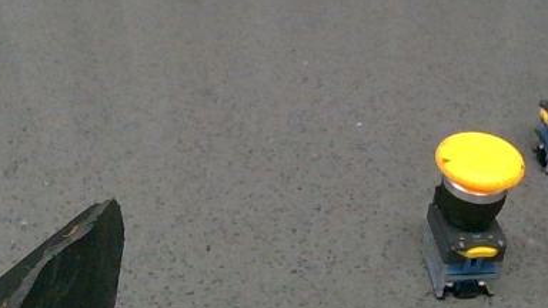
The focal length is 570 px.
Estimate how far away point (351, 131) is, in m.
0.409
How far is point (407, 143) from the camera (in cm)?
39.8
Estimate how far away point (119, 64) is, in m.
0.498
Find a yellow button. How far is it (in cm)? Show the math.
Location: (478, 163)
Endpoints: (437, 162), (524, 162)
Size in pixels = 524 - 437 = 87 px
Actual size ≈ 3.9 cm
Depth = focal length · actual size / size in pixels = 570 · 3.9 / 87 = 25.6 cm
